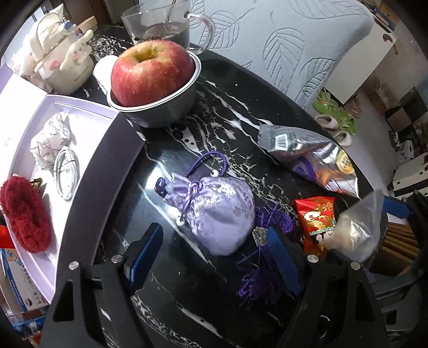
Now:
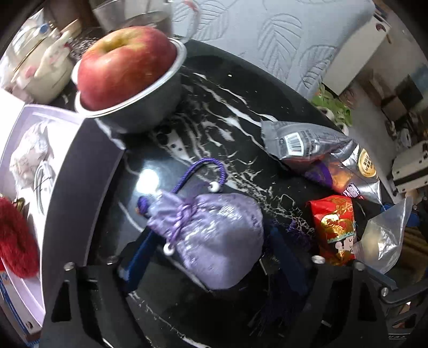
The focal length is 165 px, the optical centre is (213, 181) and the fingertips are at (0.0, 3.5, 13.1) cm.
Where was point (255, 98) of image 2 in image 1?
[256, 105]
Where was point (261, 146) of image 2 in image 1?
[257, 144]
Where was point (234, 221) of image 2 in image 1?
[230, 196]
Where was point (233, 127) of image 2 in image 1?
[235, 128]
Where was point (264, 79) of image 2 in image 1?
[264, 89]
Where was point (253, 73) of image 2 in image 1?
[256, 83]
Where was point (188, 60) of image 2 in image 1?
[202, 70]
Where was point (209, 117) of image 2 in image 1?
[217, 119]
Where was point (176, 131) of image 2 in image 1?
[189, 129]
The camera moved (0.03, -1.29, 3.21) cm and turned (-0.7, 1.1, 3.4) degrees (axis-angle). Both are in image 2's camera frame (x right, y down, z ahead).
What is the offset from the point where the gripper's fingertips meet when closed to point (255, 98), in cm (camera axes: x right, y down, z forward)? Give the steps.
In image 1: (256, 105)
Lens distortion: too large to triangulate
Estimated depth ≈ 14.9 cm
Right of the camera ≈ 4.3 cm
Down from the camera ≈ -8.5 cm
Offset = (right, down, depth) - fingertips = (4.3, -8.5, 14.9) - (0.0, 3.5, 13.1) = (4.3, -12.0, 1.8) cm
Would the fingertips close on that exact spot? no
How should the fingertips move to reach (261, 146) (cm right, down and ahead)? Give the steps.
In image 1: (257, 144)
Lens distortion: too large to triangulate
Estimated depth ≈ 13.6 cm
Right of the camera ≈ 4.2 cm
Down from the camera ≈ -3.0 cm
Offset = (right, down, depth) - fingertips = (4.2, -3.0, 13.6) - (0.0, 3.5, 13.1) = (4.2, -6.5, 0.5) cm
Would the fingertips close on that exact spot? no
